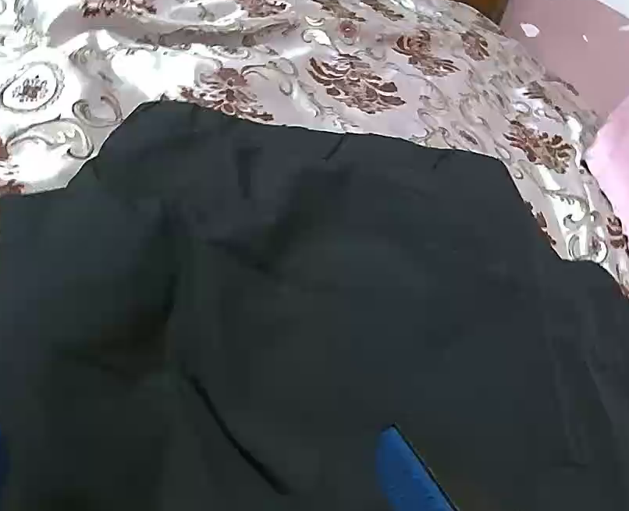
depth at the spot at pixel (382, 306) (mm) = 210
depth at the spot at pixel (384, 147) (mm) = 303
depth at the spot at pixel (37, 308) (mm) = 154
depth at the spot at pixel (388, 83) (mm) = 737
